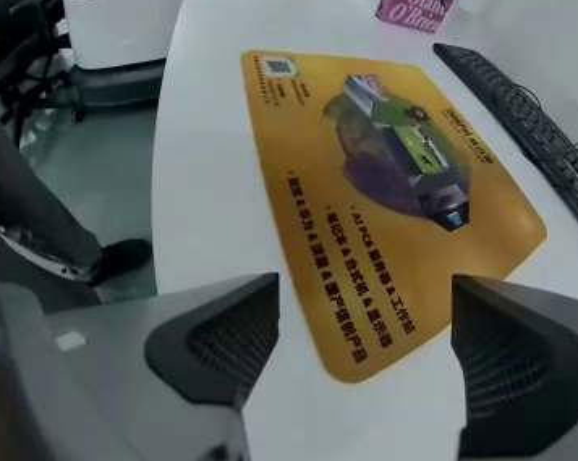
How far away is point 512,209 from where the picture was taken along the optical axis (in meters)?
0.171

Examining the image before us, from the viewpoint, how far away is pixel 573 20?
124 millimetres

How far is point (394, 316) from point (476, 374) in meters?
0.069

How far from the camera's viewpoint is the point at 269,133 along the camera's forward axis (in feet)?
0.584

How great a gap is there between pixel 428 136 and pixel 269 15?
0.283m

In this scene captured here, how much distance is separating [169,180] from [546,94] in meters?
0.611

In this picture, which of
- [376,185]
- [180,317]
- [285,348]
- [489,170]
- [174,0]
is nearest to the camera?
[180,317]

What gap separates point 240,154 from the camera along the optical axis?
0.169 meters

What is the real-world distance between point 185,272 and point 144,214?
0.843m

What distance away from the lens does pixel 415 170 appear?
17.7 centimetres

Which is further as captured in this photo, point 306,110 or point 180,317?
point 306,110

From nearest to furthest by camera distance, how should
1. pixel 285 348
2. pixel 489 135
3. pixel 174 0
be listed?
pixel 285 348, pixel 489 135, pixel 174 0

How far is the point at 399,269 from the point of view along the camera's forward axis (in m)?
0.145

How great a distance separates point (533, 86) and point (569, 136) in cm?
13.3

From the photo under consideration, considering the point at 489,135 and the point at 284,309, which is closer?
the point at 284,309

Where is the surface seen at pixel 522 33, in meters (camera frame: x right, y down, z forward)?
(0.466, -0.392, 0.234)

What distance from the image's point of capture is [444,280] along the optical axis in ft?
0.467

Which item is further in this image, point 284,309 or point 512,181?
point 512,181

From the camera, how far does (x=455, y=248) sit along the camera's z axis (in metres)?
0.152

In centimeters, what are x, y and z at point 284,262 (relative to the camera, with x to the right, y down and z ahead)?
(-0.3, 1.8, 14.3)

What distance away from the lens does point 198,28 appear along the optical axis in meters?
0.230

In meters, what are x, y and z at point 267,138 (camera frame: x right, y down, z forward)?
(-0.018, -0.067, 0.176)

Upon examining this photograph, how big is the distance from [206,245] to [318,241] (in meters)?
0.063
